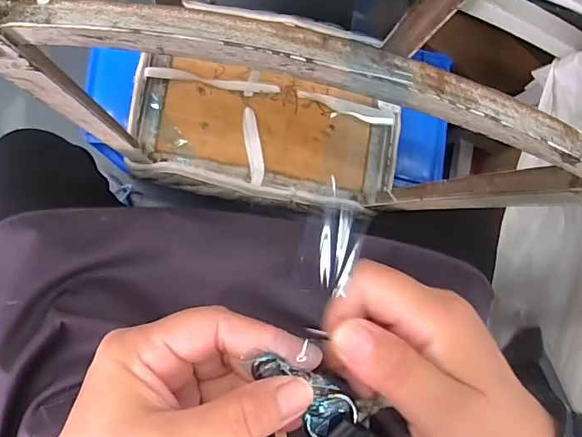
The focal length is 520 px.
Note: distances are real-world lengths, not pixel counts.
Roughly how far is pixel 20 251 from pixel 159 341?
0.283 m

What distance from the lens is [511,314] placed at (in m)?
0.631

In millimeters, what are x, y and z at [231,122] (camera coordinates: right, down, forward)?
(-74, -128, 672)

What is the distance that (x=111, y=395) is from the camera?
17.4 cm

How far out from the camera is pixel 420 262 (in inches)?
19.56

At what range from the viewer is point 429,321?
0.644 feet

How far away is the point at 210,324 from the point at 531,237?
1.844 feet

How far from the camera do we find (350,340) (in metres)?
0.193

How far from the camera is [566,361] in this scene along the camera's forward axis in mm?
466

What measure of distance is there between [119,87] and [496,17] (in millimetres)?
504

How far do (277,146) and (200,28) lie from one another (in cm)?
46.4

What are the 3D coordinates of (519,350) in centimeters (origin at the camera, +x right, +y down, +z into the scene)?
(12.6, 6.2, 25.2)

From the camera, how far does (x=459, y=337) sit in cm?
19.2

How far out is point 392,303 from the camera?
20.2cm

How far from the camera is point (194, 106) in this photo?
658 mm

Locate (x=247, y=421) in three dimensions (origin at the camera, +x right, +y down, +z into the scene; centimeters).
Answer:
(-1.4, 7.1, 17.1)
